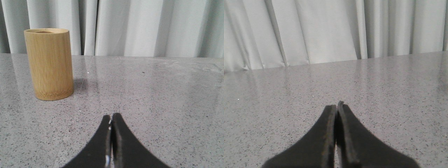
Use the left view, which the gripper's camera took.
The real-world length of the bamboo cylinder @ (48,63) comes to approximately 150mm.
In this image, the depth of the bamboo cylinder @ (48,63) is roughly 309mm.
